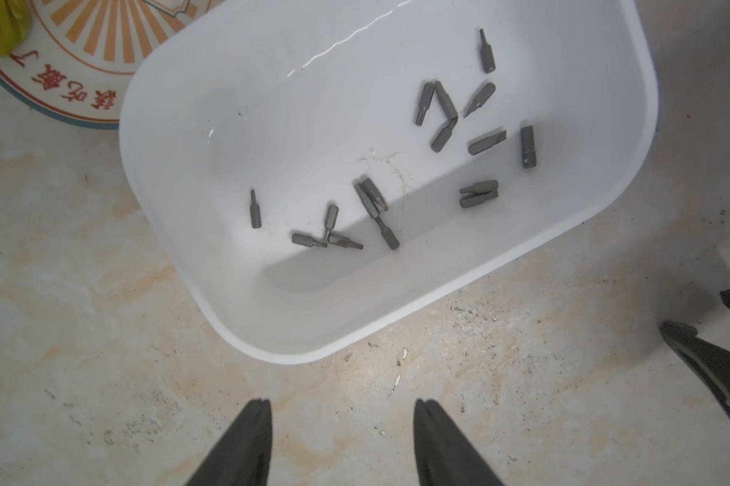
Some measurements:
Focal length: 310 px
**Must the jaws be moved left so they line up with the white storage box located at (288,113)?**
yes

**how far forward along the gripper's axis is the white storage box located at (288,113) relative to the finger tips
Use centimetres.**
Approx. 15.0 centimetres.

